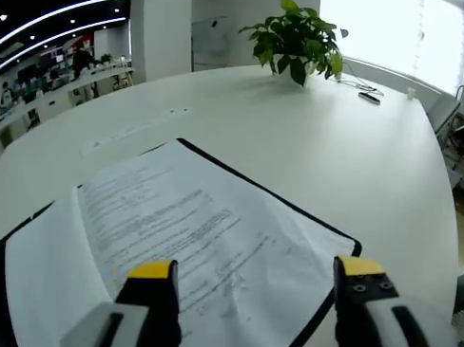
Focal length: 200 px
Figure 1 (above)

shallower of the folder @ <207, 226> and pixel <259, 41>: the folder @ <207, 226>
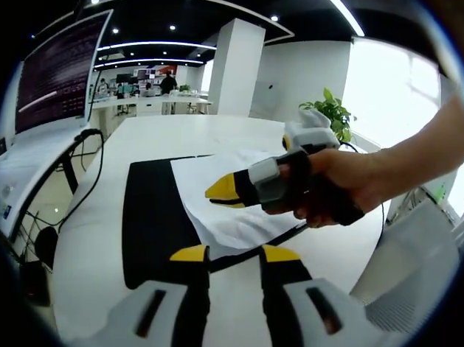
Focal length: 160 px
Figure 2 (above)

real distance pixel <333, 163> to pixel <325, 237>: 16.6 centimetres
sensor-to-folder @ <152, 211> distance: 23.1 centimetres
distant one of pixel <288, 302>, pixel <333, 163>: pixel <333, 163>
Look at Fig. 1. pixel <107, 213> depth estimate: 19.1 centimetres
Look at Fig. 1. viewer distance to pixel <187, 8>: 203.3 centimetres
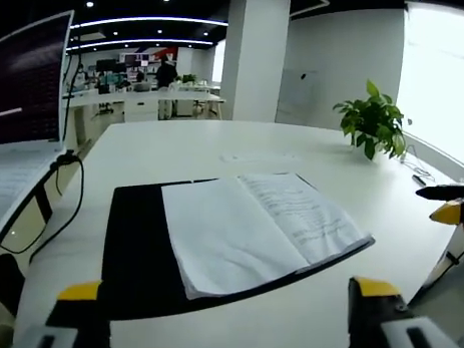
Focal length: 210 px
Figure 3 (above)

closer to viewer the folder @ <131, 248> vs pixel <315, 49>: the folder @ <131, 248>
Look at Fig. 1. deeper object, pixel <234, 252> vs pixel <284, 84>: pixel <284, 84>
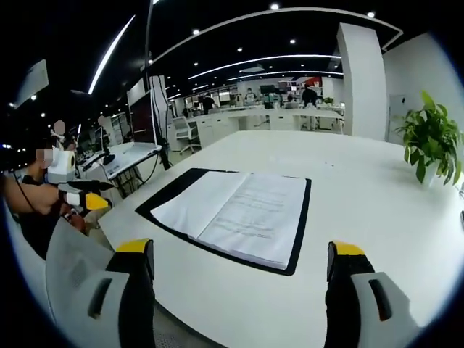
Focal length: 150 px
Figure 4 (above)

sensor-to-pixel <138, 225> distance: 35.4 centimetres
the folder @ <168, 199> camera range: 45.5 centimetres
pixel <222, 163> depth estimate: 65.6 centimetres
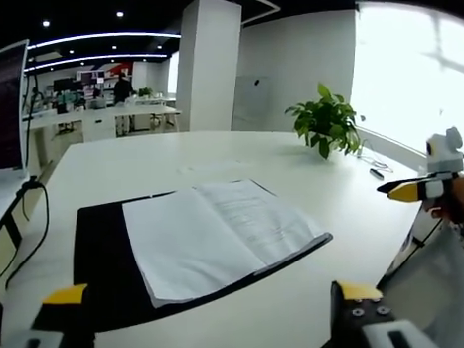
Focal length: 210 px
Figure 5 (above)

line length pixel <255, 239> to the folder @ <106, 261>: 26.8 centimetres
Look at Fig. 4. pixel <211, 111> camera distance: 422.4 centimetres
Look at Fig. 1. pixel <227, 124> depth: 38.8 centimetres
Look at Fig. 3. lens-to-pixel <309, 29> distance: 303.1 centimetres
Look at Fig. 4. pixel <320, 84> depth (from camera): 499.6 centimetres
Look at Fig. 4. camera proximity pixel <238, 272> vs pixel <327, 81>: pixel <238, 272>
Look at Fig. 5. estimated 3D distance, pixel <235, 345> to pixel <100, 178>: 57.7 centimetres
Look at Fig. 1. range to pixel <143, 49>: 204.3 centimetres
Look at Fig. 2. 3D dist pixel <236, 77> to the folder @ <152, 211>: 301.5 centimetres
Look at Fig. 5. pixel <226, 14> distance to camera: 252.9 centimetres
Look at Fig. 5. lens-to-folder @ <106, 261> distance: 27.2 centimetres
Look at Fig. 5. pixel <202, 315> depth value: 22.3 centimetres
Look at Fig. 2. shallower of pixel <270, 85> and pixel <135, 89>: pixel <270, 85>
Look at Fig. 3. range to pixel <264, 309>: 22.3 centimetres
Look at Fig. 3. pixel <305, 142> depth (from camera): 98.1 centimetres
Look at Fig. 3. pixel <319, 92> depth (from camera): 302.0 centimetres
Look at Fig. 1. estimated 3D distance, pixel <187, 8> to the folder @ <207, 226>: 306.6 centimetres
